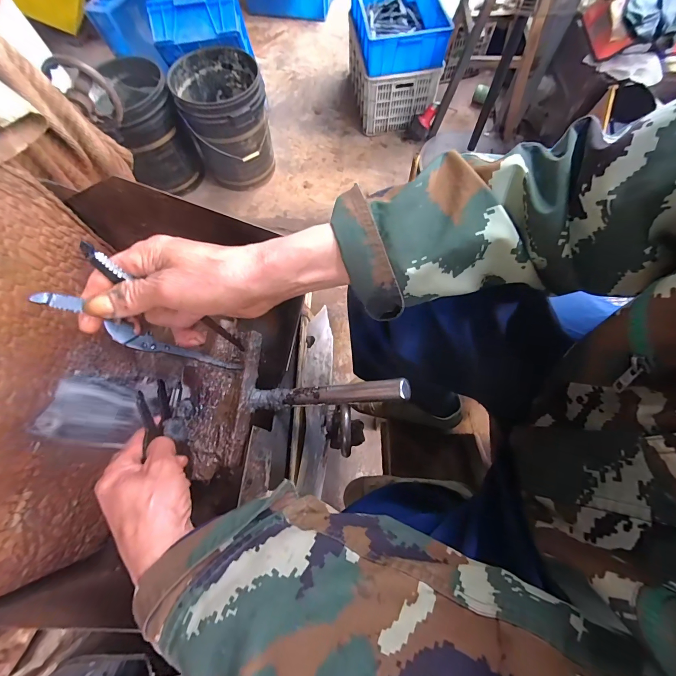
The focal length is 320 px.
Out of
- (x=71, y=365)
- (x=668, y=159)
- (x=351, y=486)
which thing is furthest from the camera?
(x=351, y=486)

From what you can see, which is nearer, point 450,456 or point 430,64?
point 450,456

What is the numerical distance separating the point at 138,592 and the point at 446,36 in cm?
199.5

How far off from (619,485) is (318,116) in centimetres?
224.7

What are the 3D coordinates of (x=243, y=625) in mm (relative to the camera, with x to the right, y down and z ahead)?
(-54, 166, 188)

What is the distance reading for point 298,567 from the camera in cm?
21.3

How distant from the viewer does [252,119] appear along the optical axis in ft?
4.37

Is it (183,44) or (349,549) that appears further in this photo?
(183,44)

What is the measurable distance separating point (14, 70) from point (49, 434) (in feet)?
1.34

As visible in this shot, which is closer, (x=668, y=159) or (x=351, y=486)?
(x=668, y=159)

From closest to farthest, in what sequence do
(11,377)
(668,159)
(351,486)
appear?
(668,159), (11,377), (351,486)

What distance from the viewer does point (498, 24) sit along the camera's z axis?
165.1 cm

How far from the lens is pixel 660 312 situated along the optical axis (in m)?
0.19

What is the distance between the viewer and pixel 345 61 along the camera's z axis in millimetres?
2106

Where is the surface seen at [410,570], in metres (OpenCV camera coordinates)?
(0.048, 0.153, 0.214)

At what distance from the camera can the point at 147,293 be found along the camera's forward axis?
226mm

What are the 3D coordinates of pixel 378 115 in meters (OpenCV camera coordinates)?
(0.206, -1.139, 1.664)

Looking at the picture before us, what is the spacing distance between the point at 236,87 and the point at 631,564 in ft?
6.50

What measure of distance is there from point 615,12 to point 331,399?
63.32 inches

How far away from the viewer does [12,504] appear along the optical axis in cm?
32.6

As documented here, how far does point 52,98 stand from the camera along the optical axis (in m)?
0.42

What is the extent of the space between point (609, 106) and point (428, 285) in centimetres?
156.5

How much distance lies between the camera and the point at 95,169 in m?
0.50
